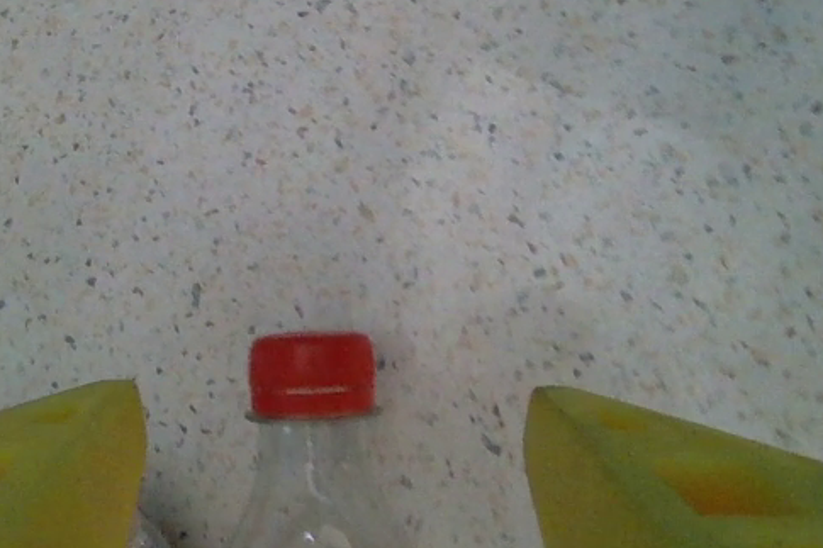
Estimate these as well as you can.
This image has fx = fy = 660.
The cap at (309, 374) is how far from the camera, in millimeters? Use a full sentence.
The cap at (309, 374) lies at roughly 154 millimeters from the camera.
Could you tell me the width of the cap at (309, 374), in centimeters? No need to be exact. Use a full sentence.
The estimated width of the cap at (309, 374) is 2 centimeters.
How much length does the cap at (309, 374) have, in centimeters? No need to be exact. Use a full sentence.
At its longest, the cap at (309, 374) measures roughly 3 centimeters.
